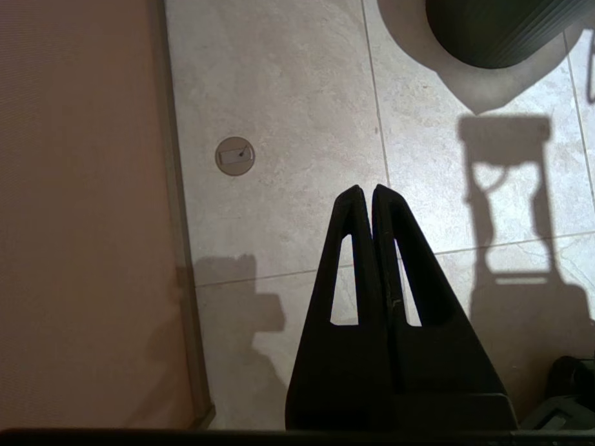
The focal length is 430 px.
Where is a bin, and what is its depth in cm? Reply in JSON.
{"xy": [498, 26], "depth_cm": 52.1}
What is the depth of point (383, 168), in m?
0.632
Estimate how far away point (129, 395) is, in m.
0.417
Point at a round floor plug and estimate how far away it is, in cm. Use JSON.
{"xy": [235, 156], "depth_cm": 63.0}
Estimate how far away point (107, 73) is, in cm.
43.9
